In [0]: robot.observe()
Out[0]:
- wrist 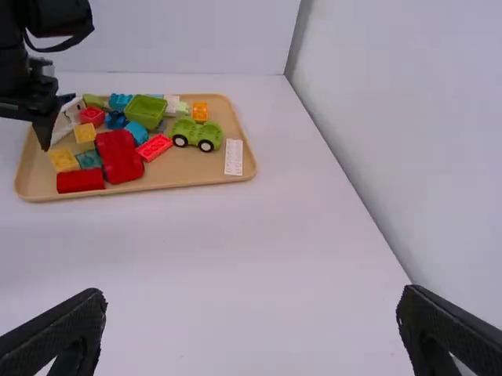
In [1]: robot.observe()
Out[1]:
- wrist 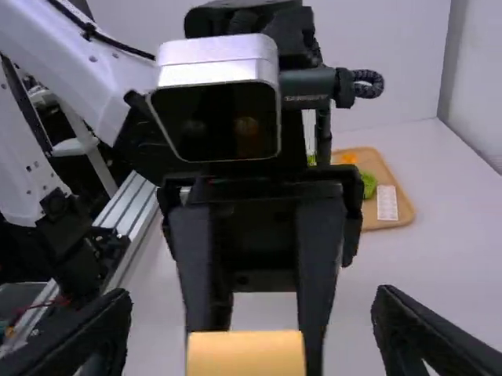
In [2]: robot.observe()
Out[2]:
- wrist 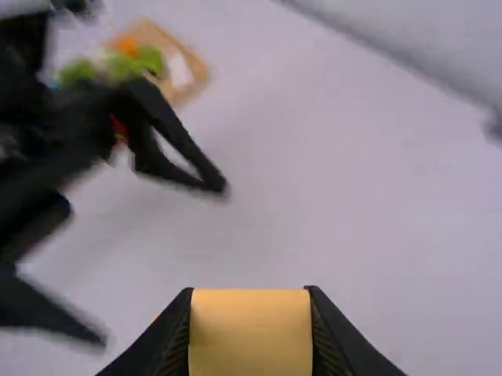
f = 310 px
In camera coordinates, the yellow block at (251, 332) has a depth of 80 mm.
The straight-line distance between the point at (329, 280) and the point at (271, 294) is 230 mm.
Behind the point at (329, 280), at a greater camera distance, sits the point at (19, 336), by 70 mm.
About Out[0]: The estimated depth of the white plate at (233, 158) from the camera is 564 mm.
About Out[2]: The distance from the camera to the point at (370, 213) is 319 mm.
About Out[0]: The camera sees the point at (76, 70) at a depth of 693 mm.
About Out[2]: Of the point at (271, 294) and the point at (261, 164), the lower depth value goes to the point at (271, 294).
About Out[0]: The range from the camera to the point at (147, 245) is 429 mm.
